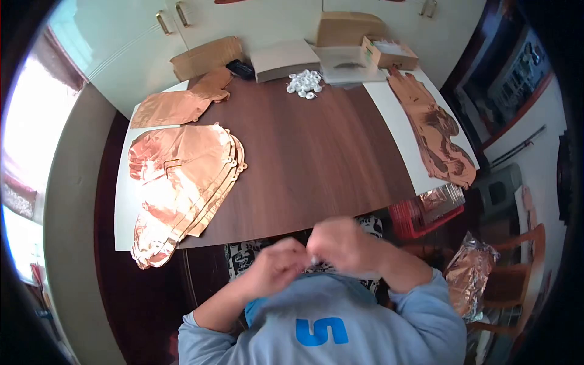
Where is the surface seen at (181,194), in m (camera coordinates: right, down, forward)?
(-0.251, 0.042, 0.388)

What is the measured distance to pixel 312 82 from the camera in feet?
1.56

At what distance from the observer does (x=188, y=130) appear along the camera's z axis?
0.45 meters

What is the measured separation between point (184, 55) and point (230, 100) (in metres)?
0.27

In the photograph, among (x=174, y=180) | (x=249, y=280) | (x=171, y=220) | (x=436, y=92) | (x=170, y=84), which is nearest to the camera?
(x=249, y=280)

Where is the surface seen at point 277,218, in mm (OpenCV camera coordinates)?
(-21, 83, 364)

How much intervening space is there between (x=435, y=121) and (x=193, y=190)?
27.59 inches

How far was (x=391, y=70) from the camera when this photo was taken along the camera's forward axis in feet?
1.60

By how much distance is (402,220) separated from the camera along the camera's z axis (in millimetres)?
656

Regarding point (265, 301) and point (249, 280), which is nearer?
point (249, 280)

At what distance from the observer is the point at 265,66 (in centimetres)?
49.6

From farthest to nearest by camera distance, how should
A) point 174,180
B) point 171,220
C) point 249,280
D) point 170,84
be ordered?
point 170,84 → point 174,180 → point 171,220 → point 249,280

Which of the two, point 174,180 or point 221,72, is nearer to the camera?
point 174,180

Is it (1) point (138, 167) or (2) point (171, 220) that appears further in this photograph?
(1) point (138, 167)

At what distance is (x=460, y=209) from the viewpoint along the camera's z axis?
58.9 cm

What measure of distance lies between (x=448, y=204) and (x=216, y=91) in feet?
3.42

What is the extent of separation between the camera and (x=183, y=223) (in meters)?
0.36

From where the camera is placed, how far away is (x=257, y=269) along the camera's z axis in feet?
0.80

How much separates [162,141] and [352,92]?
0.57 m

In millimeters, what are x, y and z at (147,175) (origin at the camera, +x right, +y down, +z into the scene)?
(-392, -5, 414)

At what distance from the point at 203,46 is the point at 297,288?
2.512 feet

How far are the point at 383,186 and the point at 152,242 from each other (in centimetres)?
55.8

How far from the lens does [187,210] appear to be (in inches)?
14.68
